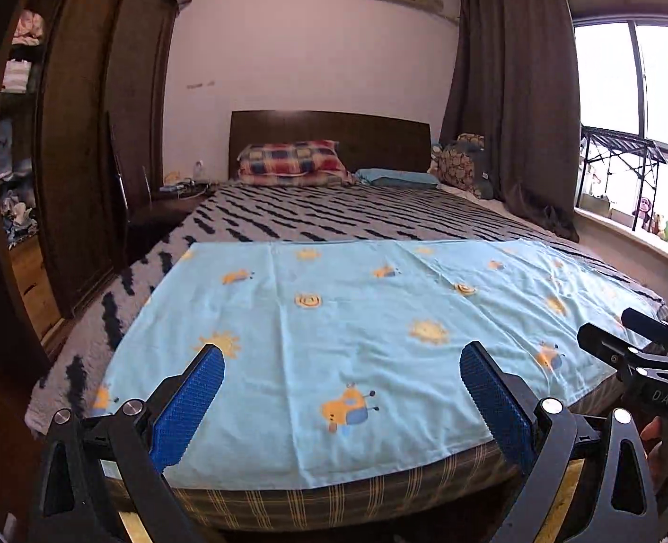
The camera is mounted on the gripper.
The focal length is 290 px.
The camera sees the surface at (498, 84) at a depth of 1.297 m.
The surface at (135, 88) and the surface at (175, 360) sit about 1.775 m from each other.
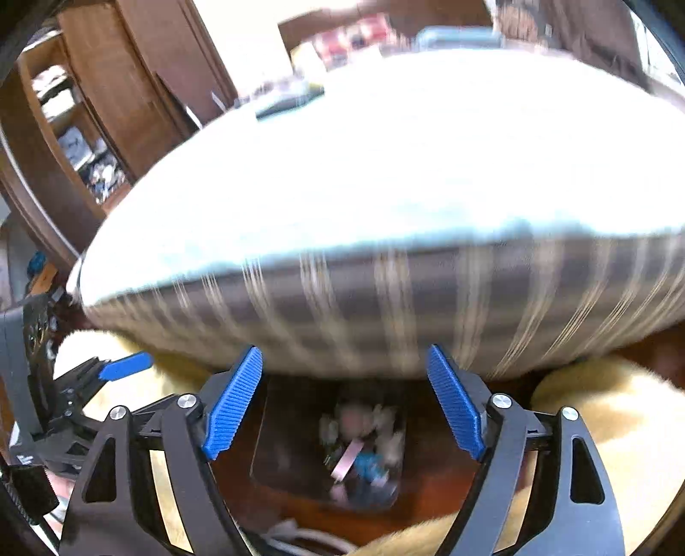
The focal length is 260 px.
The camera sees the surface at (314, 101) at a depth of 0.289 m.
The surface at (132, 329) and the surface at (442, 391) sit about 0.401 m from each other.
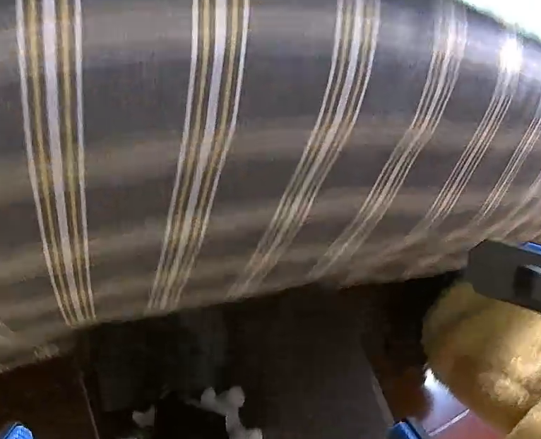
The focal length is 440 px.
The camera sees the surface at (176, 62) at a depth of 0.098 m.
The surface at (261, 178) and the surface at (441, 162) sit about 0.080 m from each other.
